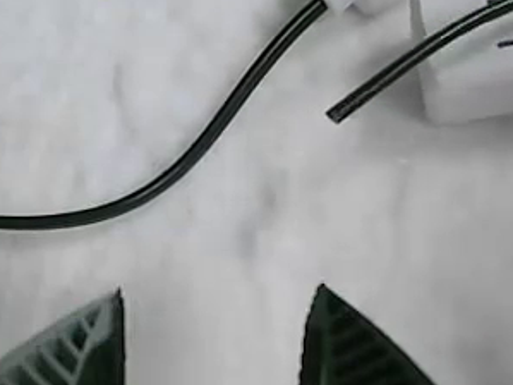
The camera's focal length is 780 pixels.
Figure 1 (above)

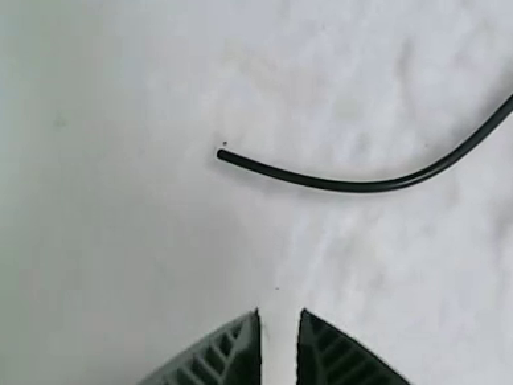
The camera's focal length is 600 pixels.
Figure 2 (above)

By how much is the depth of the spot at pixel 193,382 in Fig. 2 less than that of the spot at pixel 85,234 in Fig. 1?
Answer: 2.6 inches
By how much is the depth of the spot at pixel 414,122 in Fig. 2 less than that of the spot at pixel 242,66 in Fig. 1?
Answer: 1.0 inches
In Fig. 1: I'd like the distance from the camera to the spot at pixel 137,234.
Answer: ~6.7 inches
